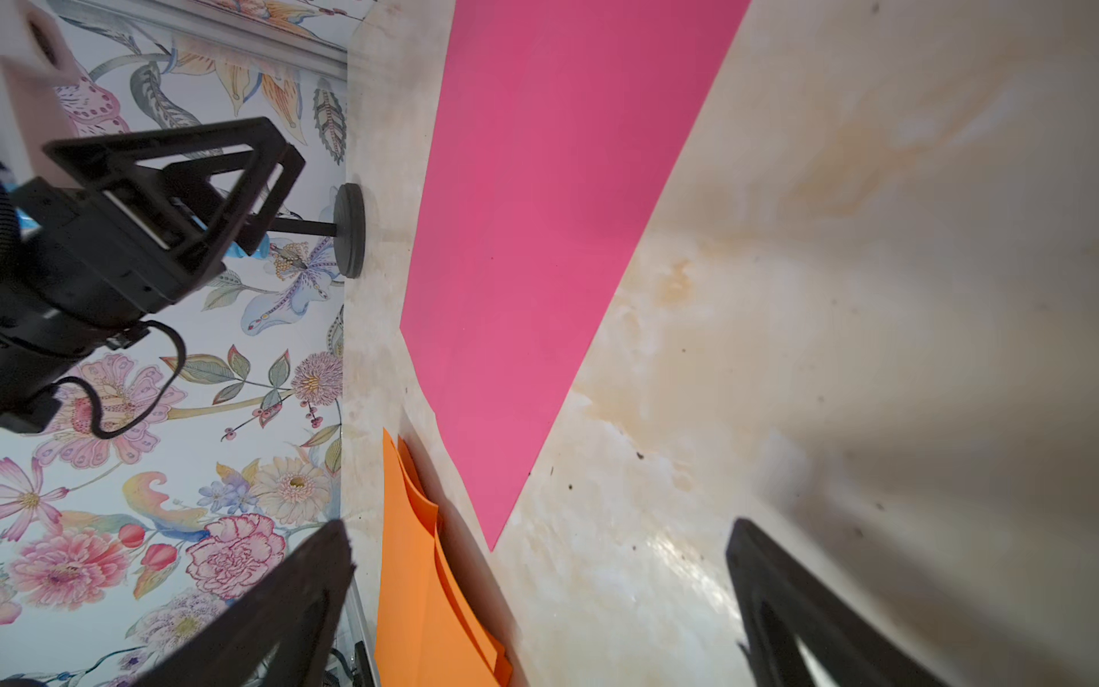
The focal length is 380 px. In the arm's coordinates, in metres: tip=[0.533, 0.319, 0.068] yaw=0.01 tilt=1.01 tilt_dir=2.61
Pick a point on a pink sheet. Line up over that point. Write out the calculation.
Pink sheet: at (577, 82)
Going straight down, the gripper lands at: (669, 495)
Offset right in the image ≈ -0.042 m
Offset up in the image ≈ 0.144 m
Image right, in the arm's axes = (cos(yaw), sin(yaw)) = (cos(0.01), sin(0.01)) = (1.000, 0.010)
Image up, in the arm's axes = (-sin(yaw), cos(yaw)) = (-0.010, 1.000)
Move = offset right * image right + offset up * image up = -0.042 * (1.000, 0.010) + 0.144 * (-0.010, 1.000) = (-0.043, 0.144) m
New position = tip + move = (0.533, 0.319) + (-0.043, 0.144) = (0.490, 0.463) m
Distance to move = sqrt((-0.043)^2 + 0.144^2) = 0.150 m
Lined up before the move (within 0.02 m)? 0.150 >= 0.02, so no
